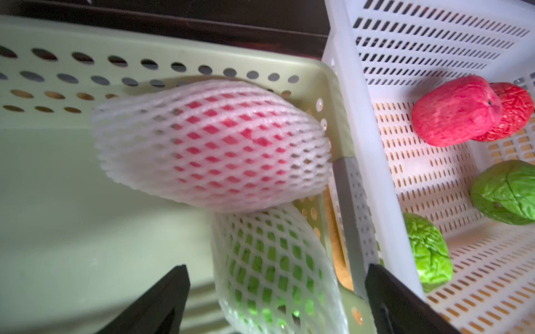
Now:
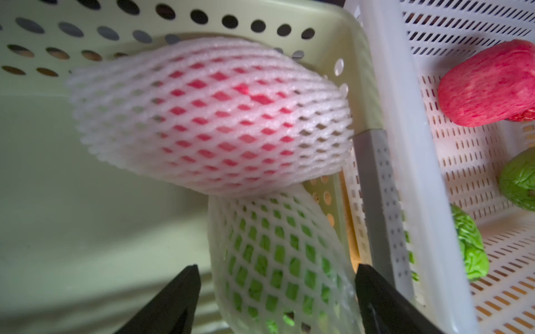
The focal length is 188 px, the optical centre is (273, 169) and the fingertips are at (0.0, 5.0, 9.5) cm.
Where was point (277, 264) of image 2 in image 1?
[270, 262]
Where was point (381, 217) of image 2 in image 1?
[355, 229]
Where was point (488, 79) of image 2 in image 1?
[450, 108]
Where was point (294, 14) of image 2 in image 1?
[281, 66]
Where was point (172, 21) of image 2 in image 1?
[183, 73]
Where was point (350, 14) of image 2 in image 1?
[326, 65]
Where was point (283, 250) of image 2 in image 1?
[274, 251]
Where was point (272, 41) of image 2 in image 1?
[264, 84]
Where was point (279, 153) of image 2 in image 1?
[274, 172]
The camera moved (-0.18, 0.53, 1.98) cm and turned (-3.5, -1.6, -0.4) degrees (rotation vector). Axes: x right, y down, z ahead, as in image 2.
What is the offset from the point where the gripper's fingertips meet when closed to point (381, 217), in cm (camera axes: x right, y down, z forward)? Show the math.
Match in image 1: (355, 229)
Lens distortion: small
With the camera's turn undone = (355, 229) rotated by (3.5, 1.6, 0.4) degrees = (359, 218)
Disparity in x = 359 - 381 = -22 px
Pixels from centre = 359 - 273 = 86 px
Depth = (focal length * move right - pixels from centre * move ahead) / disparity = (188 * (-0.18) - 86 * 1.98) / (-22) = (-33.84 - 170.28) / (-22) = -204.12 / (-22) = 9.3 cm
Right of the camera: about 5.3 cm
Down from the camera: about 2.2 cm
Offset = (right, down, depth) - fingertips = (5.3, 2.2, 9.3) - (0.0, 5.0, 9.5) = (5.3, -2.8, -0.2) cm
Would the fingertips close on that exact spot? no
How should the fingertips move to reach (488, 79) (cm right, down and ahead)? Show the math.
Match in image 1: (450, 108)
Lens distortion: small
With the camera's turn undone = (450, 108) rotated by (3.5, 1.6, 0.4) degrees = (465, 94)
Disparity in x = 465 - 488 = -23 px
Pixels from centre = 465 - 273 = 192 px
Depth = (focal length * move right - pixels from centre * move ahead) / disparity = (188 * (-0.18) - 192 * 1.98) / (-23) = (-33.84 - 380.16) / (-23) = -414 / (-23) = 18.0 cm
Right of the camera: about 20.6 cm
Down from the camera: about -8.1 cm
Offset = (right, down, depth) - fingertips = (20.6, -8.1, 18.0) - (0.0, 5.0, 9.5) = (20.6, -13.1, 8.5) cm
Would the fingertips close on that exact spot? no
